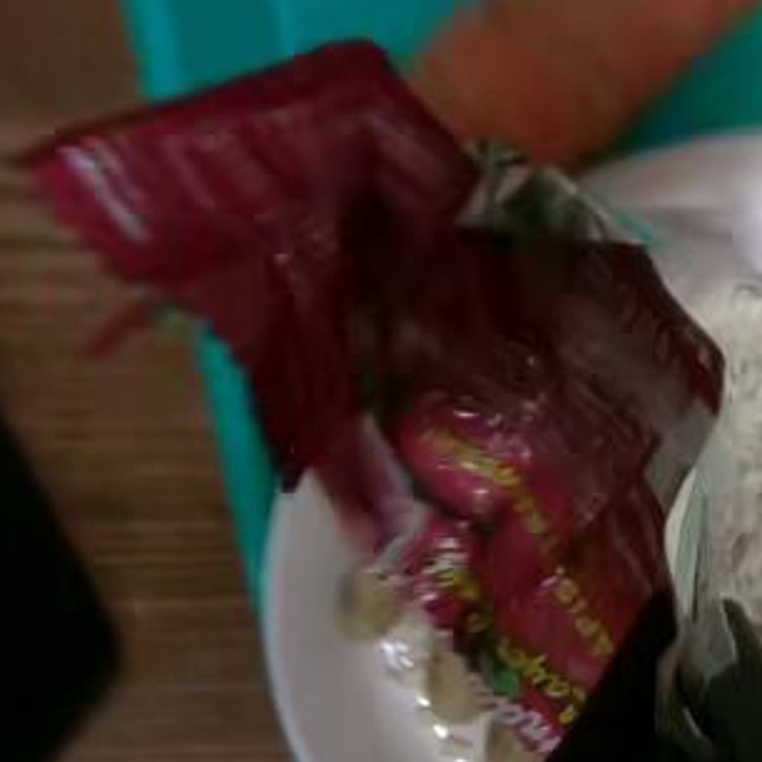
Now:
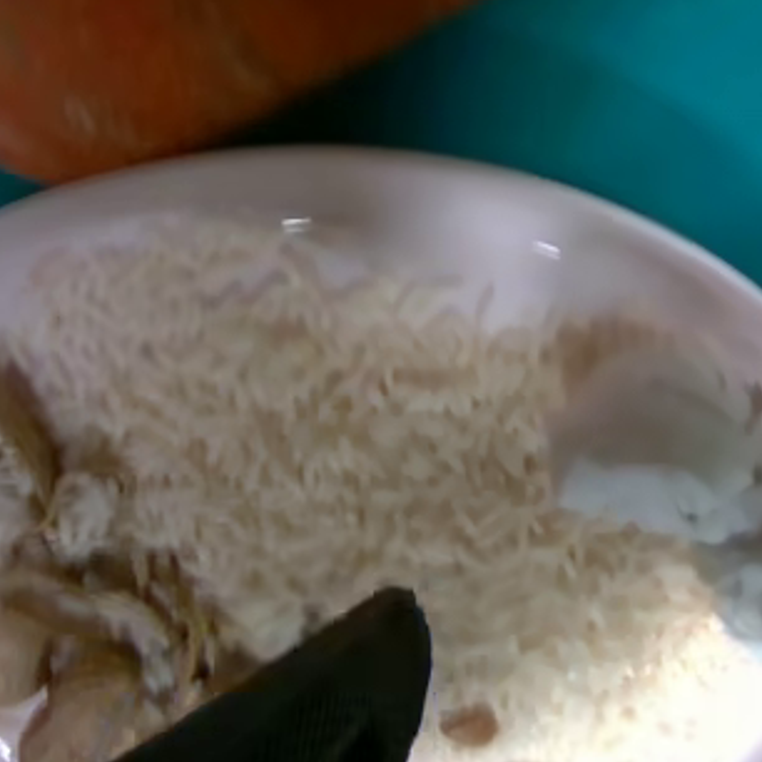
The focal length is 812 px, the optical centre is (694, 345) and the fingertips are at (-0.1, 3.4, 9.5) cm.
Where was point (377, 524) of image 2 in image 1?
[752, 505]
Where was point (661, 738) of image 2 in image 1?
out of view
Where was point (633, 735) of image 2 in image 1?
out of view
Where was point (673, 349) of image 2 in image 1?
out of view
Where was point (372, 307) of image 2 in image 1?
[714, 306]
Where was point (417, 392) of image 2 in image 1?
out of view
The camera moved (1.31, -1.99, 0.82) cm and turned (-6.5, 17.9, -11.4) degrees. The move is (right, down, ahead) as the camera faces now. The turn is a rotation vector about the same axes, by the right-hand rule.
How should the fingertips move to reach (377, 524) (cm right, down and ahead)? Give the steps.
Match in image 1: (752, 505)
Lens distortion: small
Corrected for the turn = (752, 505) rotated by (6.5, -17.9, 11.4) degrees = (472, 397)
Parallax in y = 397 - 524 = -127 px
Pixels from centre = 397 - 345 = 52 px
Depth = (focal length * move down - pixels from centre * move ahead) / parallax = (812 * (-1.99) - 52 * 0.82) / (-127) = (-1615.88 - 42.64) / (-127) = -1658.52 / (-127) = 13.1 cm
Right of the camera = (x - centre x) * depth / focal length = (377 - 694) * 13.1 / 812 = -5.1 cm
Down from the camera = (y - centre y) * depth / focal length = (524 - 345) * 13.1 / 812 = 2.9 cm
Offset = (right, down, depth) - fingertips = (-5.1, 2.9, 13.1) - (-0.1, 3.4, 9.5) = (-5.0, -0.5, 3.6) cm
Between the fingers? no
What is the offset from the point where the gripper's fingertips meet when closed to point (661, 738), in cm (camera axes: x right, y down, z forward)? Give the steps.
Match in image 1: out of view, so can't triangulate
Depth by eye ≈ 16.9 cm
Right of the camera = (x - centre x) * depth / focal length = (661 - 694) * 16.9 / 812 = -0.7 cm
Down from the camera = (y - centre y) * depth / focal length = (738 - 345) * 16.9 / 812 = 8.2 cm
Offset = (right, down, depth) - fingertips = (-0.7, 8.2, 16.9) - (-0.1, 3.4, 9.5) = (-0.6, 4.8, 7.4) cm
Between the fingers? no
